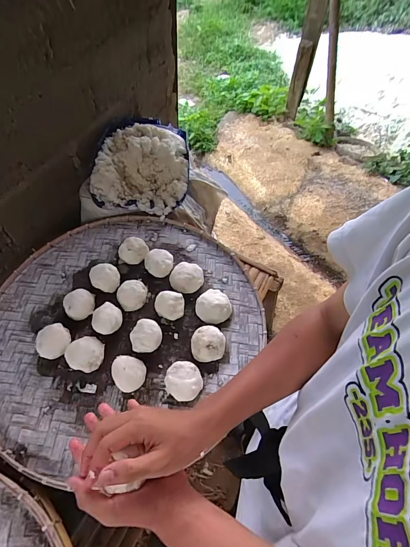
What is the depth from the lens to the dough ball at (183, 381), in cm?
73.4
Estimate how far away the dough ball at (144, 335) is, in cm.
77.8
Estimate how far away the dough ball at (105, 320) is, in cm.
80.0
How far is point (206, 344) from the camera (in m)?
0.750
